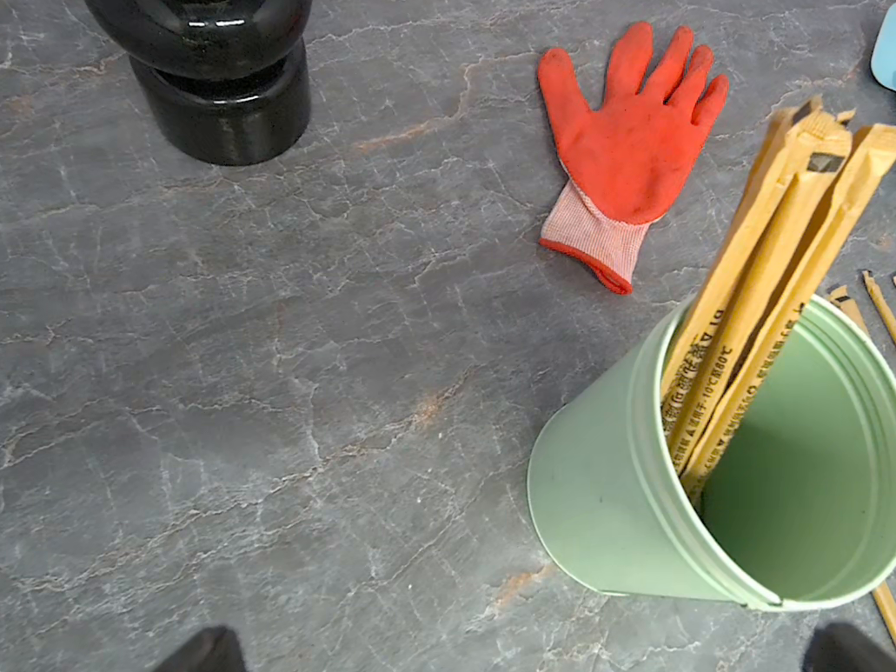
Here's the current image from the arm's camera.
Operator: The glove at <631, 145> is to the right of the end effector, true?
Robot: Yes.
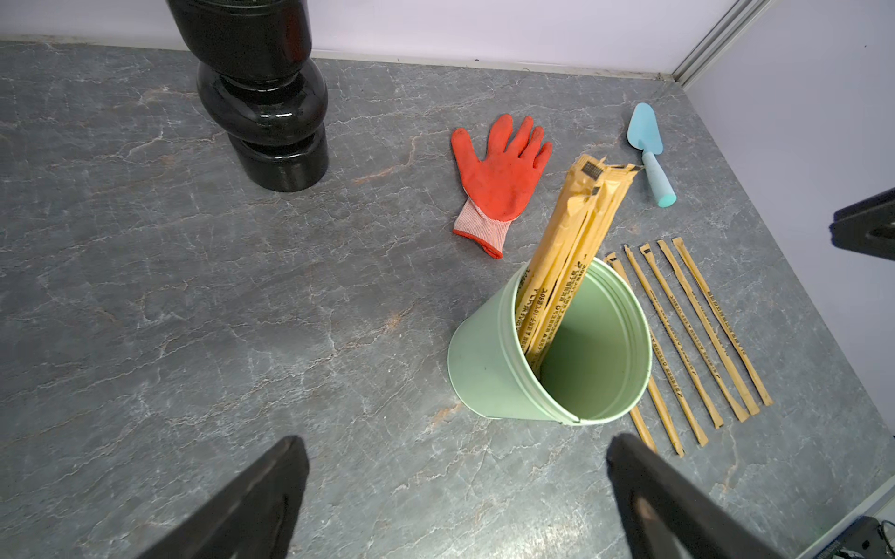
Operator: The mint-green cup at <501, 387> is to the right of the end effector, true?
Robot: Yes.
